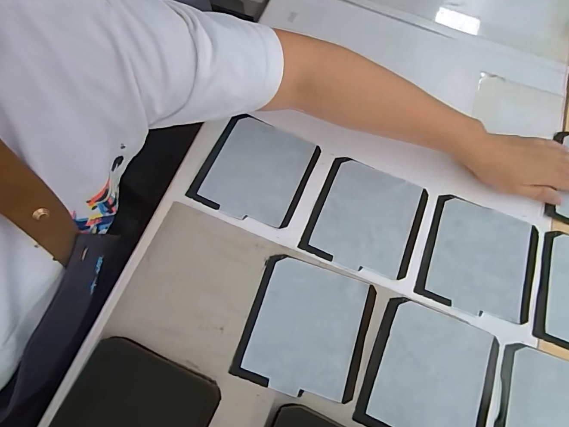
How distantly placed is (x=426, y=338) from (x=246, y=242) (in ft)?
0.74

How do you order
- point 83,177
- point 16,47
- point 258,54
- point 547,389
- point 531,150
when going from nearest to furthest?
point 16,47
point 83,177
point 258,54
point 547,389
point 531,150

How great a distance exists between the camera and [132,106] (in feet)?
0.84

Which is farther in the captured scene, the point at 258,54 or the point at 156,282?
the point at 156,282

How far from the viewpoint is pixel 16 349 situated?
28.7 centimetres

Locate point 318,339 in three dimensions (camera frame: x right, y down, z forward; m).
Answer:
(0.037, 0.135, 0.365)

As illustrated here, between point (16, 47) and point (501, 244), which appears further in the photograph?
point (501, 244)

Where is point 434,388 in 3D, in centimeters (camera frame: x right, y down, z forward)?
(15.5, 18.0, 35.0)

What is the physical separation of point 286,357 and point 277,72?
0.28 m

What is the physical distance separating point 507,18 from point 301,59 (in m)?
0.43

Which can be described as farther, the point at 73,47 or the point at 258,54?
the point at 258,54

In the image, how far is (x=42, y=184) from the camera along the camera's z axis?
0.754ft

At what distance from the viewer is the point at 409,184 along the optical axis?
16.97 inches

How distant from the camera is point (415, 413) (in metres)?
0.34

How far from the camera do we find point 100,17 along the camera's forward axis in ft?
0.69

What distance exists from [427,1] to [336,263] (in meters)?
0.44

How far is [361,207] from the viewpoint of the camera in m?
0.41

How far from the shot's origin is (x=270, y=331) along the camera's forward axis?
365 millimetres

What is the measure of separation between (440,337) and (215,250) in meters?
0.27

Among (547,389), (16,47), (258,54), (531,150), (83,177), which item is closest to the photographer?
(16,47)

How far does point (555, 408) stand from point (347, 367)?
8.56 inches

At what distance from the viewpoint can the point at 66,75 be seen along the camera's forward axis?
0.678ft

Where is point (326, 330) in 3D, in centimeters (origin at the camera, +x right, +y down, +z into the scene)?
(4.6, 12.6, 36.8)
